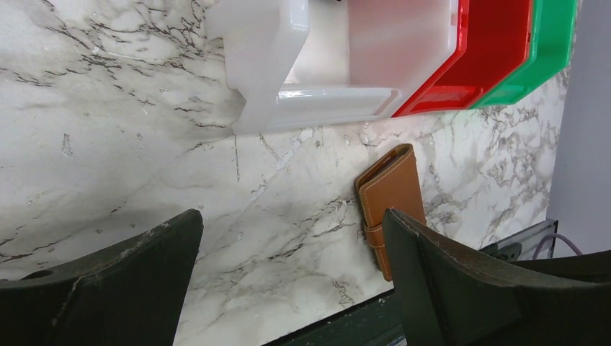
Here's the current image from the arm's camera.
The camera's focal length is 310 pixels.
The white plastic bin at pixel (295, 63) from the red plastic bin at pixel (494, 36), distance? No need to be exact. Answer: 182mm
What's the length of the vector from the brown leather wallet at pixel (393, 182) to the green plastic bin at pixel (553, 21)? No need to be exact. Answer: 245mm
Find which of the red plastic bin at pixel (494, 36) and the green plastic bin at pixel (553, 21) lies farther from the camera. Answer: The green plastic bin
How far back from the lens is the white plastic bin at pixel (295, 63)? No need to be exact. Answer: 206mm
